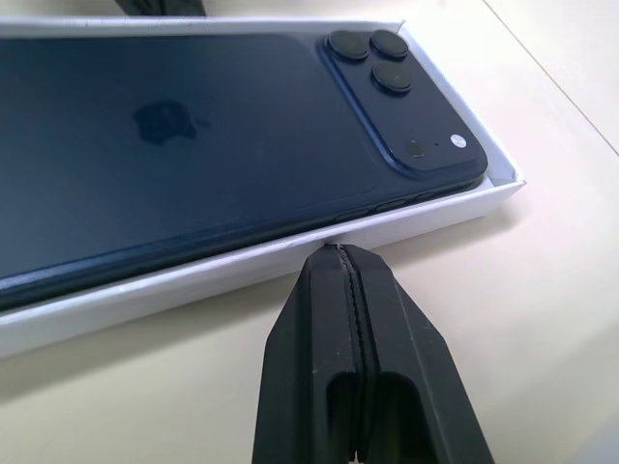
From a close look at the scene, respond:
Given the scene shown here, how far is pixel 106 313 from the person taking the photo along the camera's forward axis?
85 mm

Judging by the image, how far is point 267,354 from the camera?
0.065 m

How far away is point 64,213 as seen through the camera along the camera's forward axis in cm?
8.2

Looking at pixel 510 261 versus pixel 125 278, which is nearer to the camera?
pixel 125 278

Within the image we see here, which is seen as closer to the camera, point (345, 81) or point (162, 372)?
point (162, 372)

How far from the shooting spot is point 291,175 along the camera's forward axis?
10.2cm

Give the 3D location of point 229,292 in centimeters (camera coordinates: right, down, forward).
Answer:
(-2.0, 1.6, 10.2)

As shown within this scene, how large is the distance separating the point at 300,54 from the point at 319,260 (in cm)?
8.5

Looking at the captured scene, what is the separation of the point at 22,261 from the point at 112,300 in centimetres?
1.9

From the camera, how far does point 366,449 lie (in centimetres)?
6.2

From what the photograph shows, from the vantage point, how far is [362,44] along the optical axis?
14.0 cm

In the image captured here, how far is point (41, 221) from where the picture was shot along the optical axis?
79 mm

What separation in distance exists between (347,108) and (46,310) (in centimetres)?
9.9

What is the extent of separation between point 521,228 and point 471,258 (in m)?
0.034

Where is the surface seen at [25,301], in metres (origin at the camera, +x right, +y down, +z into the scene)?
(-0.056, 0.014, 0.076)

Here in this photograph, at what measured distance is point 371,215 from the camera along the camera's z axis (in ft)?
0.355

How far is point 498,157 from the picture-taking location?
143mm

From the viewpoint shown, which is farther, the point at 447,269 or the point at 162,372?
the point at 447,269

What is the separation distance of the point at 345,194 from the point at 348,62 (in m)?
0.060

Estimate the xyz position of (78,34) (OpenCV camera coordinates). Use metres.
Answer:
(-0.067, -0.058, 0.112)

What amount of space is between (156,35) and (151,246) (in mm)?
77
